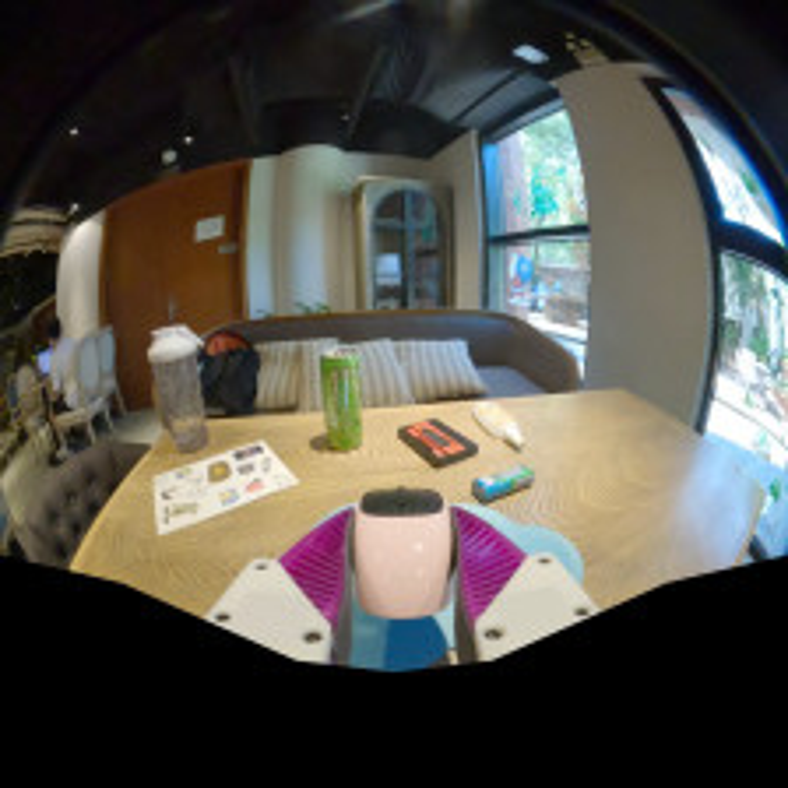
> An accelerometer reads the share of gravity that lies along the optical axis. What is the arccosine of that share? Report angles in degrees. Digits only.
69
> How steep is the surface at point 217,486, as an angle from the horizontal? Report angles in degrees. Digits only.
1
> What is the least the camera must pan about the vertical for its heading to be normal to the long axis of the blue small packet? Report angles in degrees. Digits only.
17
